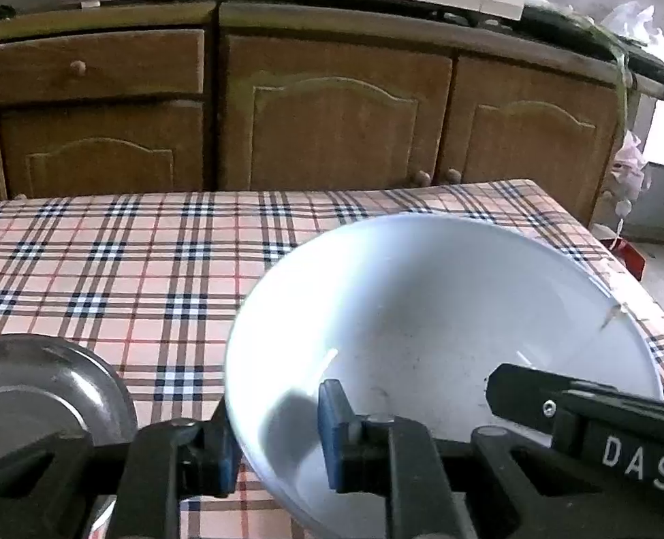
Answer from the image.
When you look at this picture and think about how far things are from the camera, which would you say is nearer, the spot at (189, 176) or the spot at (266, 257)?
spot at (266, 257)
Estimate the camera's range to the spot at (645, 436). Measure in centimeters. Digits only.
8
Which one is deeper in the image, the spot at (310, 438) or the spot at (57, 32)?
spot at (57, 32)
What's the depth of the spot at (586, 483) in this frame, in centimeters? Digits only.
8
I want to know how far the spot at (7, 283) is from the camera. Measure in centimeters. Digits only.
46
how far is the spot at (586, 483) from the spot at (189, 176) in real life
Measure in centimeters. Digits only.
83
